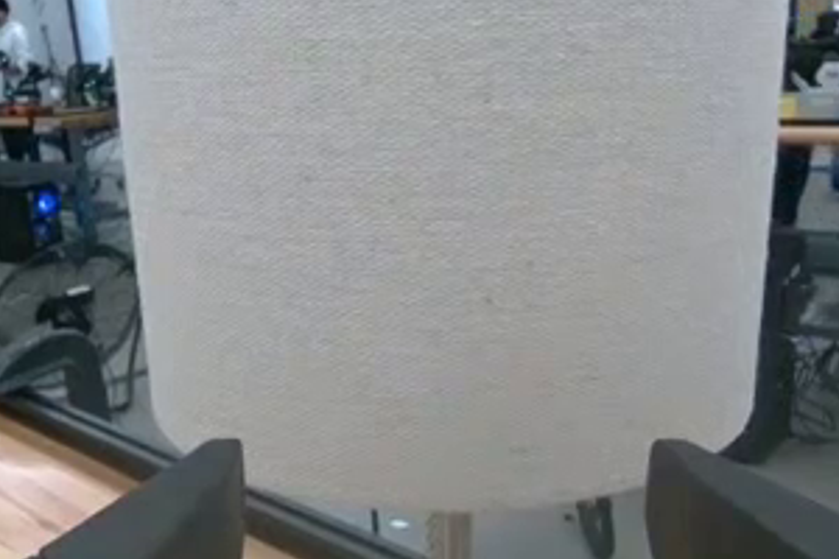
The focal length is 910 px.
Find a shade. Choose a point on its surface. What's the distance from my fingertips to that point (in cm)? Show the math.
Where the fingertips would meet: pixel (461, 477), depth ≈ 10.9 cm
Shade: pixel (443, 149), depth ≈ 17.8 cm
Forward = object depth - fingertip depth = 17.8 - 10.9 = 6.9 cm
Right of the fingertips ≈ 0.3 cm
Down from the fingertips ≈ -5.3 cm
Straight-line distance = √(forward² + right² + down²) = √(6.9² + 0.3² + (-5.3)²) = 8.7 cm
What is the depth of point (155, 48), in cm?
18.5
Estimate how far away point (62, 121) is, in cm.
413.6
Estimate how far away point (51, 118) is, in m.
4.14
